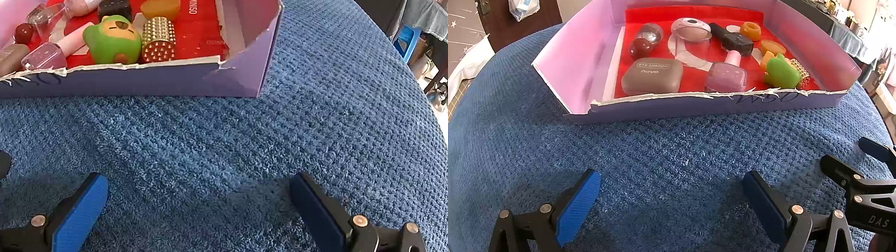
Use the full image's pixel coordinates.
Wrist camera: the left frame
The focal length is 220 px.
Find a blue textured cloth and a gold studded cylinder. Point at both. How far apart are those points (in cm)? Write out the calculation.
Blue textured cloth: pixel (324, 114), depth: about 13.5 cm
Gold studded cylinder: pixel (158, 39), depth: about 14.4 cm
Offset across the image: about 12.6 cm
Depth offset = 14.4 - 13.5 = 0.9 cm
Total distance = sqrt(offset across the image^2 + depth offset^2) = sqrt(12.6^2 + 0.9^2) = 12.6 cm
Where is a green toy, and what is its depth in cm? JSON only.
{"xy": [112, 40], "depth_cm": 13.4}
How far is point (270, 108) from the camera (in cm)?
13.9
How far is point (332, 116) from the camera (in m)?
0.134
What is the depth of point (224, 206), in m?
0.104
